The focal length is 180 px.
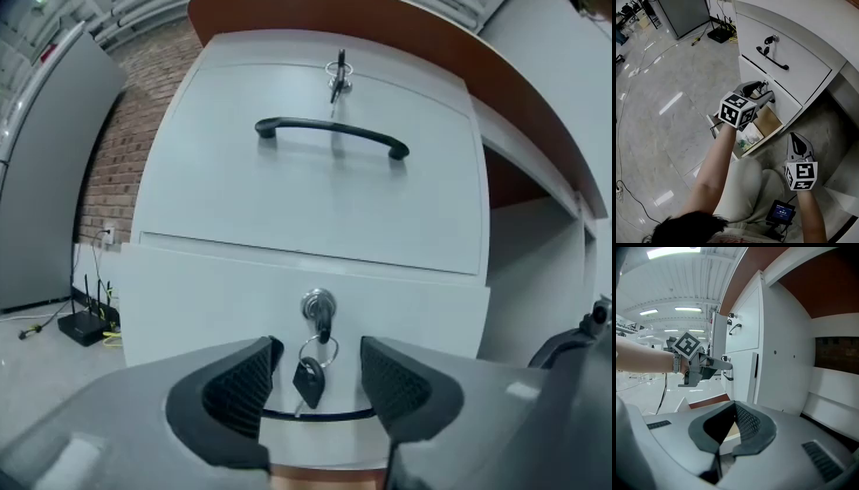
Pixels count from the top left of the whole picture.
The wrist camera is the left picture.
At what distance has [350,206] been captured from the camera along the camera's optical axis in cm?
12.2

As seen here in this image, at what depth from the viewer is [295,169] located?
0.404 ft

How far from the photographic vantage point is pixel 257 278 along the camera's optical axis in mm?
121

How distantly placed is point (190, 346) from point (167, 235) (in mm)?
89

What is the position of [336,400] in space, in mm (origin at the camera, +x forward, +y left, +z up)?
(117, -23, -129)

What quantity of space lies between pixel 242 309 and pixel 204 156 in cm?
12.0

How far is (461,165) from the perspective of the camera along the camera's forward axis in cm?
12.4

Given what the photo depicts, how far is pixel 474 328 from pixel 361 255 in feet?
0.466

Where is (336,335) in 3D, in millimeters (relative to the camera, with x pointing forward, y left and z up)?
(119, -21, -66)

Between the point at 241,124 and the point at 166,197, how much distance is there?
0.083 metres

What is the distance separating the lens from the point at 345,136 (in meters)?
0.124

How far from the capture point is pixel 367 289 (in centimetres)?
12.1

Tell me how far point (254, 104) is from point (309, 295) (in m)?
0.159

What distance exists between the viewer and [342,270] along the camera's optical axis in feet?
0.398

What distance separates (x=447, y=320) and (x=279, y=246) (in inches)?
6.08

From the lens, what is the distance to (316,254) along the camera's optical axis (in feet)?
0.396

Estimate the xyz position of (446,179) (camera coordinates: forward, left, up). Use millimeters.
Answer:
(124, -121, 58)

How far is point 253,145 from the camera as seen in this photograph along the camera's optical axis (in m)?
0.124
